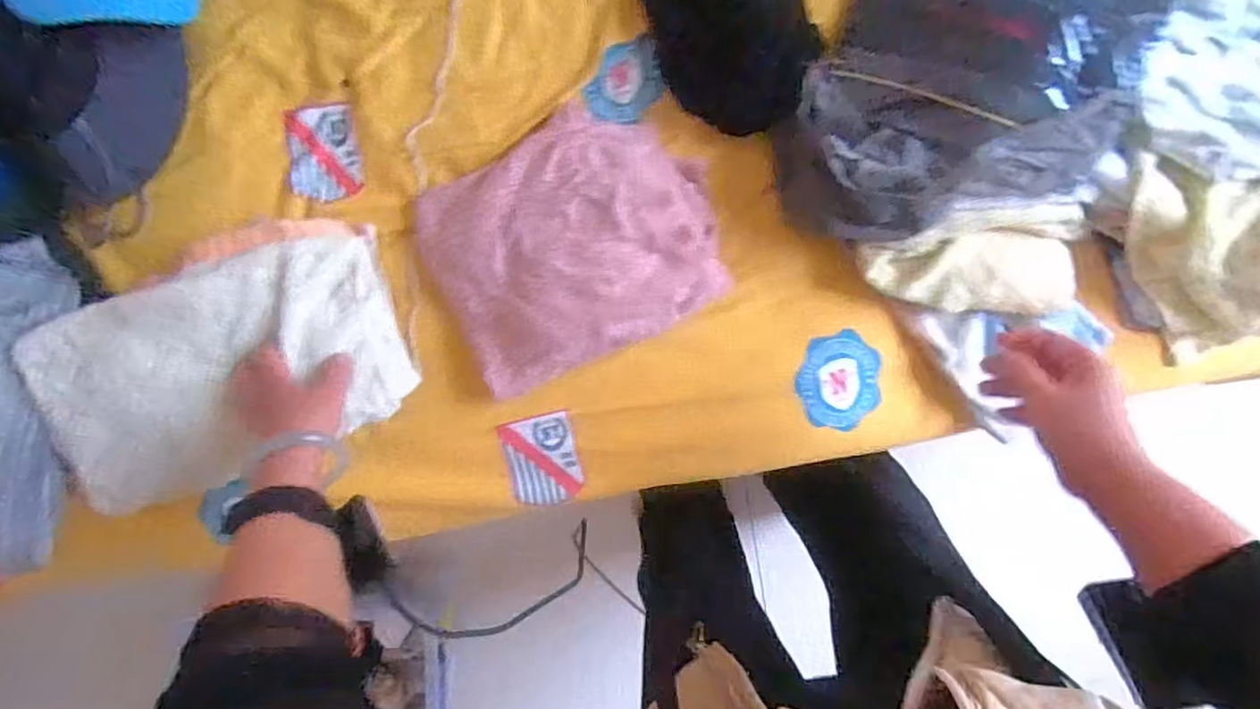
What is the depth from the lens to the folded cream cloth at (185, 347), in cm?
55.4
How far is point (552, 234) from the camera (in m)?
0.53
